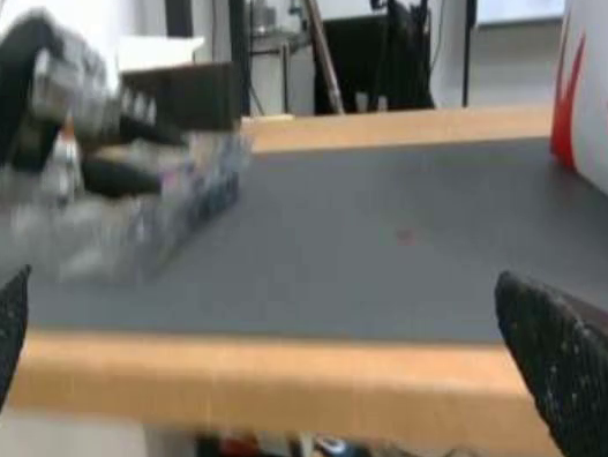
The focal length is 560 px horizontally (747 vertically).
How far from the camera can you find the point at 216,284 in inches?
12.52

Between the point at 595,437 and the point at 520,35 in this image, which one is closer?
the point at 595,437

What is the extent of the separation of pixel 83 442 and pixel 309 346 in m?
0.979

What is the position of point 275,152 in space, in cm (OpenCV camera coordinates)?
(-3.5, -6.3, 63.7)

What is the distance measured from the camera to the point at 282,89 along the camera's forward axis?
1916 mm

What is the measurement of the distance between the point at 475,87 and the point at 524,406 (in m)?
2.824

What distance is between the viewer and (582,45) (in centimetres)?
41.1

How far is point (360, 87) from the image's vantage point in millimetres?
2804

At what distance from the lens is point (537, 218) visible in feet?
1.300

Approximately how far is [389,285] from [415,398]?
85mm

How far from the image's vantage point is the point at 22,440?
1101 mm

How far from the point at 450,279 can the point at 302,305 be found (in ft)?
0.268

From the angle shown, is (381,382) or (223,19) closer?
(381,382)

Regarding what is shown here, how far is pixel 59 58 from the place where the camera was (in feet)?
1.033

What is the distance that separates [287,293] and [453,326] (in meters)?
0.085

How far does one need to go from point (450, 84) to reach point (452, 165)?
2.265 m

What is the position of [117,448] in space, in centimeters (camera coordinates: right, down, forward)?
(-37.4, 33.3, 106.8)

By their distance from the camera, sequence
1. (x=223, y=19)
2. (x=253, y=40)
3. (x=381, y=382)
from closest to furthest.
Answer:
(x=381, y=382), (x=223, y=19), (x=253, y=40)

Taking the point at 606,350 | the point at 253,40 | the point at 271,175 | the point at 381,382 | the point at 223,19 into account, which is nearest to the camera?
the point at 606,350

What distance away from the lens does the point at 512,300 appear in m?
0.121

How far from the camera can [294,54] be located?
7.330ft

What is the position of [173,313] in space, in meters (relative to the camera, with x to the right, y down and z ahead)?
(-0.069, 0.034, 0.287)

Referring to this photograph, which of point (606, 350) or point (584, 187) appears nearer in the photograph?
point (606, 350)
